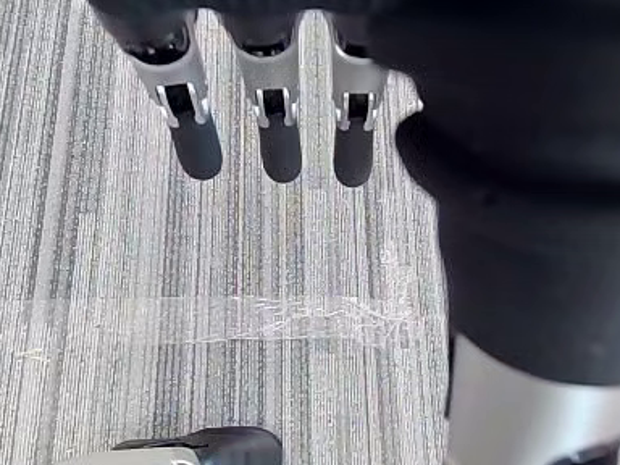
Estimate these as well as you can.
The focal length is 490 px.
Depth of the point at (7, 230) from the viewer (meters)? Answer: 0.603 m.
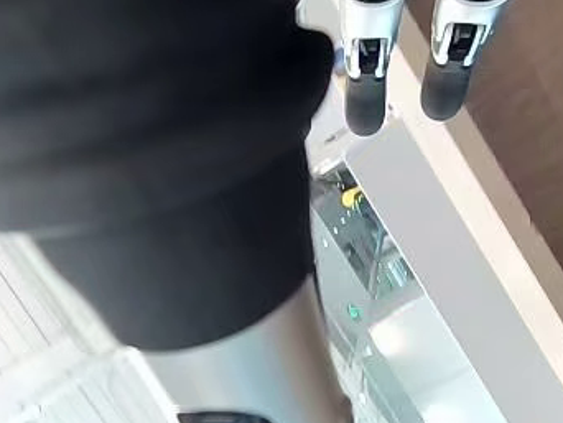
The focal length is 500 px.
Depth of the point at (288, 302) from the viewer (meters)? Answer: 0.077 m.
